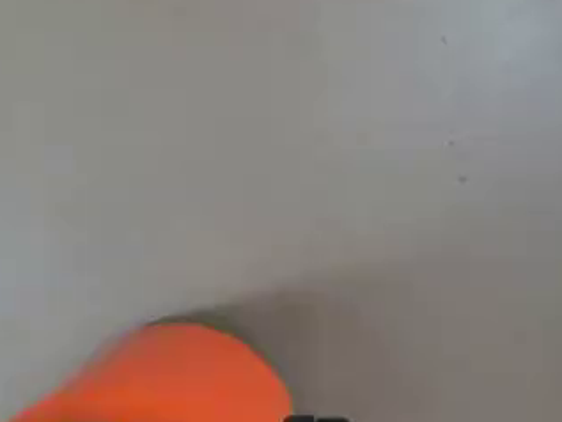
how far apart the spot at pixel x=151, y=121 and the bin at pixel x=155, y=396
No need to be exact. 0.23 meters
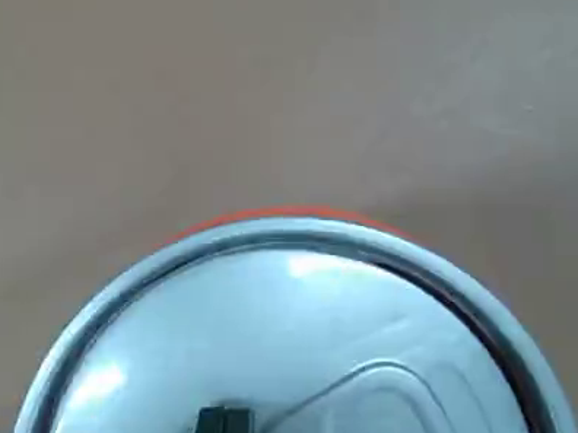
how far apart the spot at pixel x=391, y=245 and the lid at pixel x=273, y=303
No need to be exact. 0.04 meters
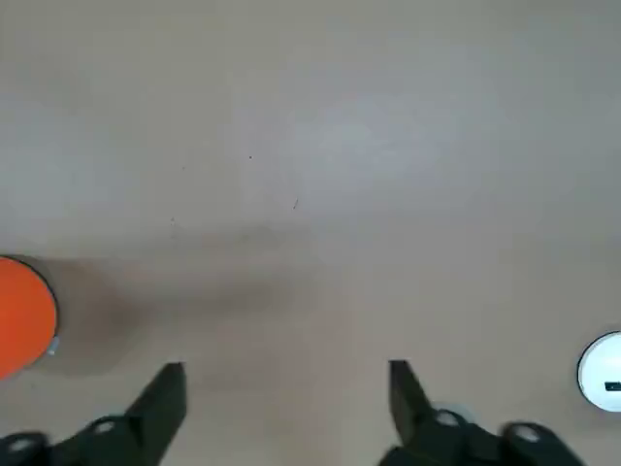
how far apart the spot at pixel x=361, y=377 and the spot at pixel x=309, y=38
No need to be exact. 0.54 meters
